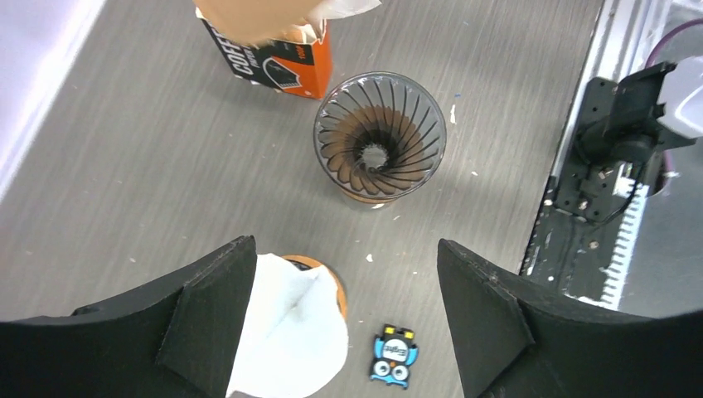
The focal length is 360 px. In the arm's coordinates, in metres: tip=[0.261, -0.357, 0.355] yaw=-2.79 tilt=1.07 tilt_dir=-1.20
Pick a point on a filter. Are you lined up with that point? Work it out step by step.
Filter: at (379, 140)
Going straight down, the gripper lands at: (358, 263)
Error right in the image ≈ 0.025 m
Error up in the image ≈ 0.120 m
Image right, in the arm's axes = (cos(yaw), sin(yaw)) = (cos(-2.79), sin(-2.79)) = (-0.939, -0.344)
Image up, in the arm's axes = (-sin(yaw), cos(yaw)) = (0.344, -0.939)
Move = error right * image right + error up * image up = 0.025 * (-0.939, -0.344) + 0.120 * (0.344, -0.939) = (0.018, -0.121) m
New position = tip + move = (0.261, -0.357) + (0.018, -0.121) = (0.279, -0.478) m
Distance to move = sqrt(0.018^2 + (-0.121)^2) = 0.122 m
Lined up (within 0.02 m)? 0.122 >= 0.02, so no
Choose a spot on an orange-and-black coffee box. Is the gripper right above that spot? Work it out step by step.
Orange-and-black coffee box: at (286, 65)
Going straight down, the gripper lands at: (358, 263)
Error right in the image ≈ -0.086 m
Error up in the image ≈ 0.235 m
Image right, in the arm's axes = (cos(yaw), sin(yaw)) = (cos(-2.79), sin(-2.79)) = (-0.939, -0.344)
Image up, in the arm's axes = (-sin(yaw), cos(yaw)) = (0.344, -0.939)
Move = error right * image right + error up * image up = -0.086 * (-0.939, -0.344) + 0.235 * (0.344, -0.939) = (0.162, -0.191) m
New position = tip + move = (0.261, -0.357) + (0.162, -0.191) = (0.423, -0.548) m
Distance to move = sqrt(0.162^2 + (-0.191)^2) = 0.250 m
Lined up (within 0.02 m)? 0.250 >= 0.02, so no
